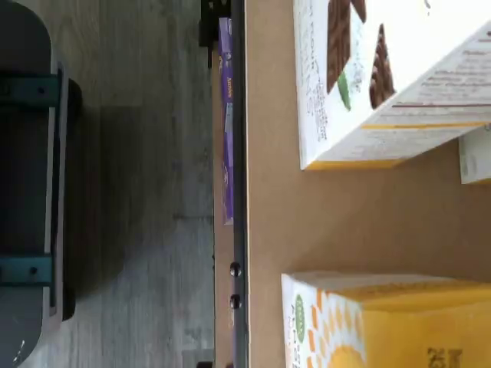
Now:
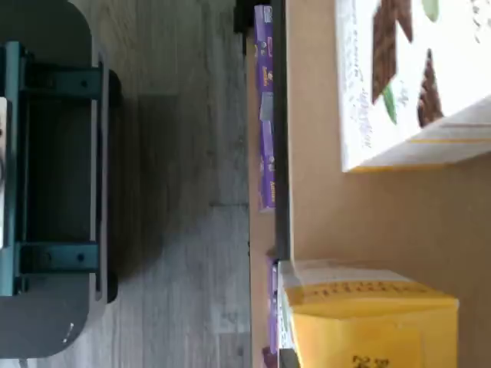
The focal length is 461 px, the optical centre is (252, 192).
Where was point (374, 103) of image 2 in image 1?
[329, 92]
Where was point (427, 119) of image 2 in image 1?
[379, 99]
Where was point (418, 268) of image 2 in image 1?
[377, 267]
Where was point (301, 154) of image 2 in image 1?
[259, 151]
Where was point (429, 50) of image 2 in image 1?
[381, 25]
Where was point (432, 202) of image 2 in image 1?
[390, 200]
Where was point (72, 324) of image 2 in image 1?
[23, 342]
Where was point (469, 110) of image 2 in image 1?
[420, 82]
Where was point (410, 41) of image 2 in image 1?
[363, 21]
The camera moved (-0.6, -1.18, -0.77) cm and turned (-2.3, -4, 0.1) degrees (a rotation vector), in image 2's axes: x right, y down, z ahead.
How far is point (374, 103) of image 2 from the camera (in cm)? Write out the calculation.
Match in image 1: (329, 92)
Lens distortion: small
With the camera's turn undone = (329, 92) rotated by (2.3, 4, -0.1) degrees = (363, 71)
Disparity in y = 71 - 103 = -32 px
Pixels from centre = 71 - 192 = -121 px
Depth = (focal length · move down - pixels from centre · move ahead) / disparity = (461 · (-1.18) - (-121) · (-0.77)) / (-32) = (-543.98 - 93.17) / (-32) = -637.15 / (-32) = 19.9 cm
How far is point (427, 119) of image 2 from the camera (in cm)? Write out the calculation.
Match in image 1: (379, 99)
Lens distortion: small
With the camera's turn undone = (379, 99) rotated by (2.3, 4, -0.1) degrees = (416, 77)
Disparity in y = 77 - 119 = -42 px
Pixels from centre = 77 - 192 = -115 px
Depth = (focal length · move down - pixels from centre · move ahead) / disparity = (461 · (-1.18) - (-115) · (-0.77)) / (-42) = (-543.98 - 88.55) / (-42) = -632.53 / (-42) = 15.1 cm
